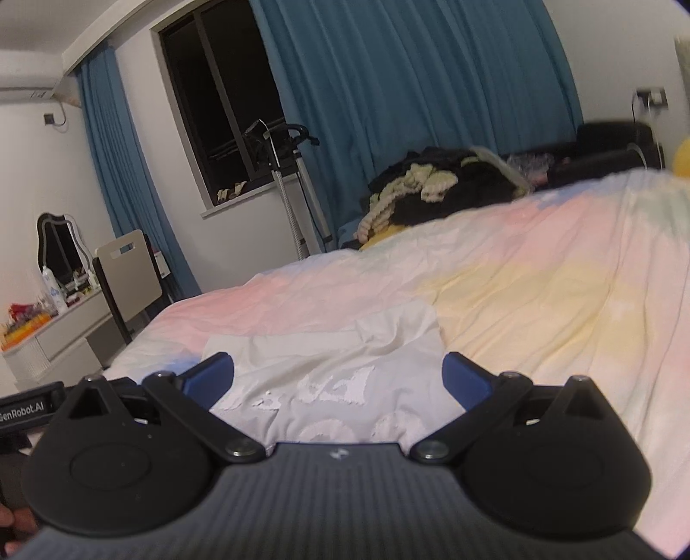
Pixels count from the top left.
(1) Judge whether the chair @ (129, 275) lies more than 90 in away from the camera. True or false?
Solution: false
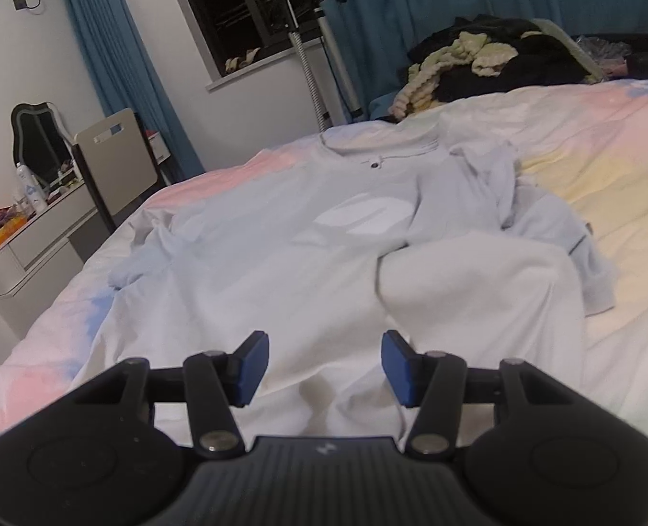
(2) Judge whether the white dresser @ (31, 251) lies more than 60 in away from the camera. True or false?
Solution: false
